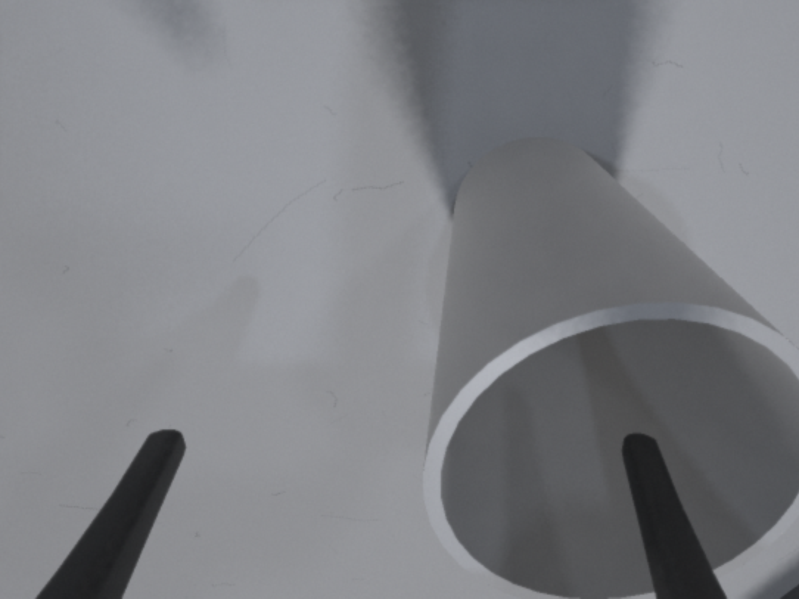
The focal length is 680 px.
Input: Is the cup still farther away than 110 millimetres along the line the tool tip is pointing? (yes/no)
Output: No
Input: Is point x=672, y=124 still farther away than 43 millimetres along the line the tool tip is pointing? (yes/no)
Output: Yes
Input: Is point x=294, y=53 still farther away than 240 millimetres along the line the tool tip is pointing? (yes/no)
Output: No
